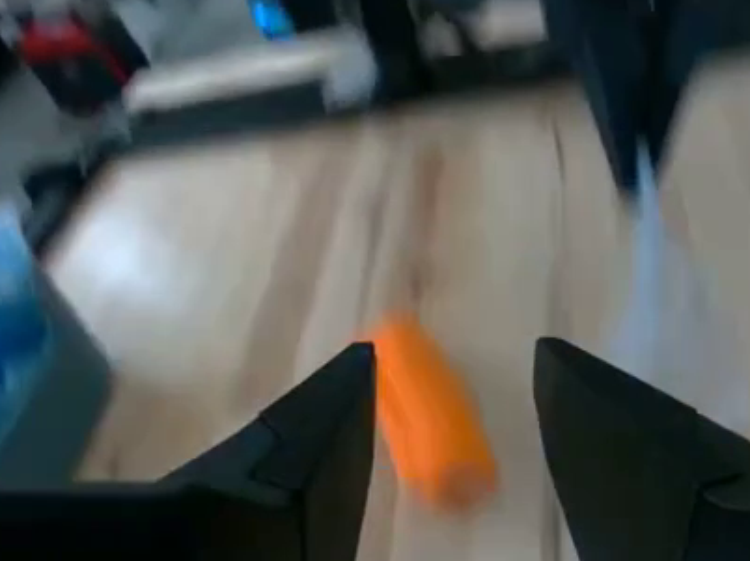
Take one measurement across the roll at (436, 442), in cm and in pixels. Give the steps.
True size: about 11.9 cm
Endpoints: (390, 314), (462, 512)
Size in the image = sqrt((462 - 390)^2 + (512 - 314)^2) = 211 px
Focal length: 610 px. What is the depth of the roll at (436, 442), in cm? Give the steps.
Depth = focal length * true size / size in the image = 610 * 11.9 / 211 = 34.4 cm
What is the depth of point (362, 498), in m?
0.089
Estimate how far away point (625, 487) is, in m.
0.072
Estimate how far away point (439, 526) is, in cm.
32.2
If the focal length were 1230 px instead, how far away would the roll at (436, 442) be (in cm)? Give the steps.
Depth = focal length * true size / size in the image = 1230 * 11.9 / 211 = 69.4 cm
